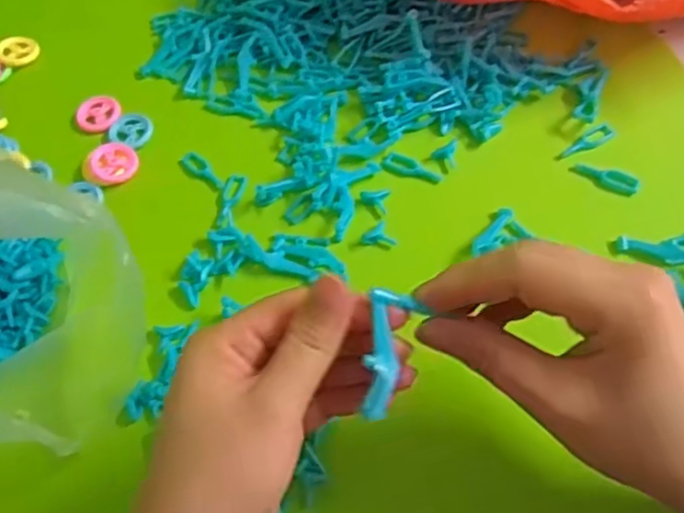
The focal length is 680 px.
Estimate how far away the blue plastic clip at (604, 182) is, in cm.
41.7
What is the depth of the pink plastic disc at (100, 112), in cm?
47.0
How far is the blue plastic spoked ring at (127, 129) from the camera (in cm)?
46.2
